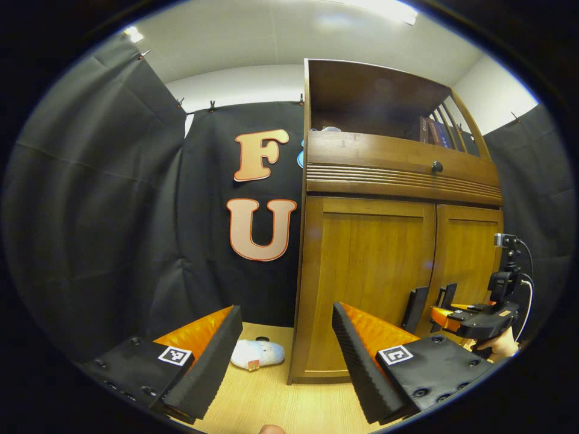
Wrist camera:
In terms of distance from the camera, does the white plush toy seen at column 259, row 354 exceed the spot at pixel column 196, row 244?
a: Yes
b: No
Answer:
b
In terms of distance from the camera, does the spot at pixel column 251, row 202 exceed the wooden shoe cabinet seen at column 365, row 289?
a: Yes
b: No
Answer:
a
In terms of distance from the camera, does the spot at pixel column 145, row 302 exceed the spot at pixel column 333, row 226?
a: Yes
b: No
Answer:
a
